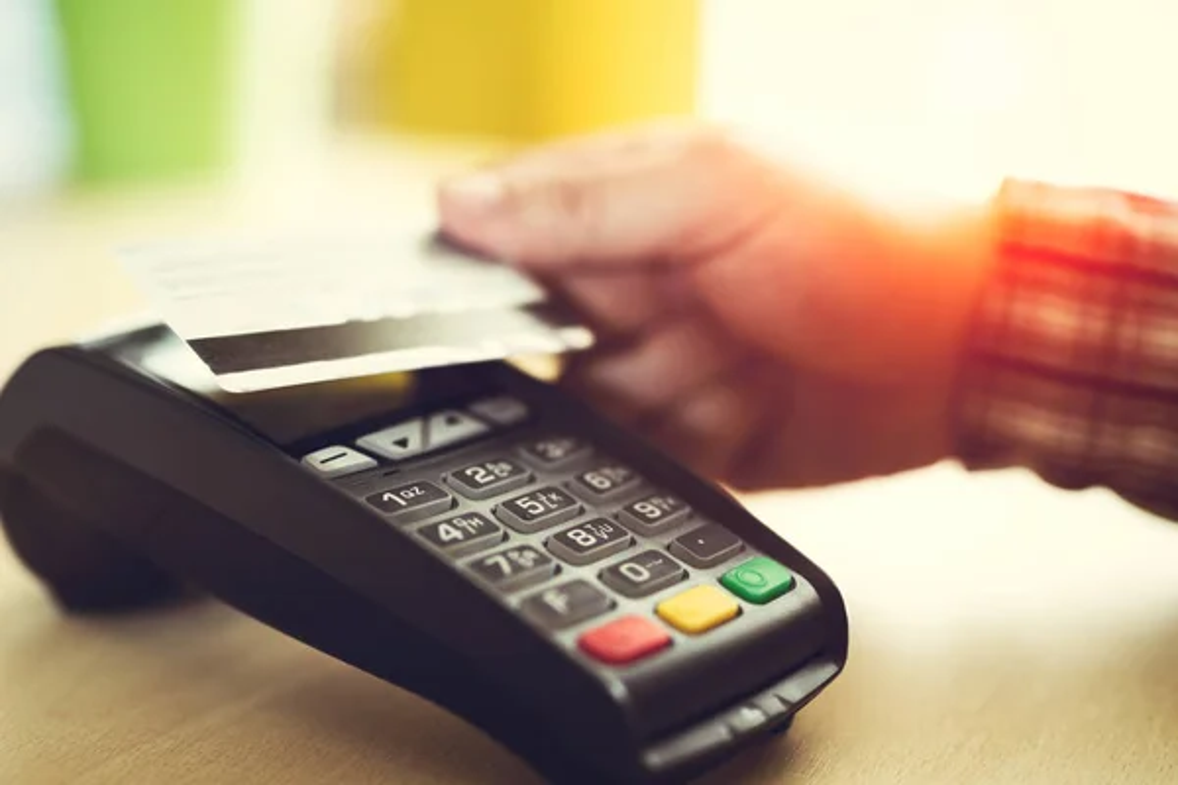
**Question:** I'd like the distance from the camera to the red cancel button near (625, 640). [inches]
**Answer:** 14.3 in.

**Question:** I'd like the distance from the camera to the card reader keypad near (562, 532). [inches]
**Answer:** 15.6 in.

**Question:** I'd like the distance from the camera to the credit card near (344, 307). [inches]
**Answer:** 17.5 in.

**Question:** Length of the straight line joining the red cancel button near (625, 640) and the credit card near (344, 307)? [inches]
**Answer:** It comes to 4.5 in.

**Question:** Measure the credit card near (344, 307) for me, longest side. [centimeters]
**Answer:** It's about 9.6 cm long.

